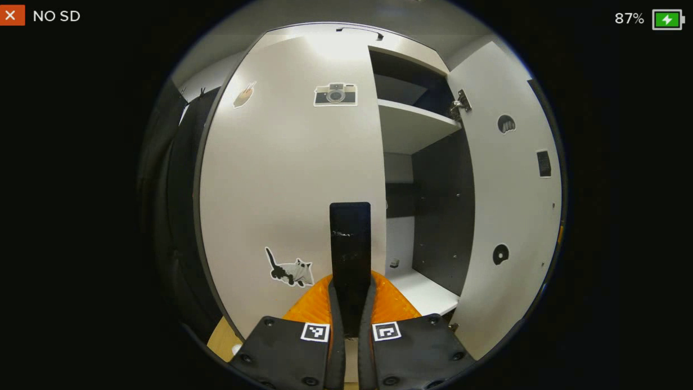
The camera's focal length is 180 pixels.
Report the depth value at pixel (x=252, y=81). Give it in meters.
It's roughly 0.187 m from the lens.
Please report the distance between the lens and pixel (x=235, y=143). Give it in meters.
It's roughly 0.175 m from the lens.
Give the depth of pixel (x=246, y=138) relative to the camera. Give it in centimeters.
Looks like 17.8 cm.
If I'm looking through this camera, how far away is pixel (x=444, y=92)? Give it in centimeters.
About 33.4 cm.
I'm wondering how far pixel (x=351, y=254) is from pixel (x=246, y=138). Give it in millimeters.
Estimated: 182 mm.
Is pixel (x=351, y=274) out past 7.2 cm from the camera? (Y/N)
Y
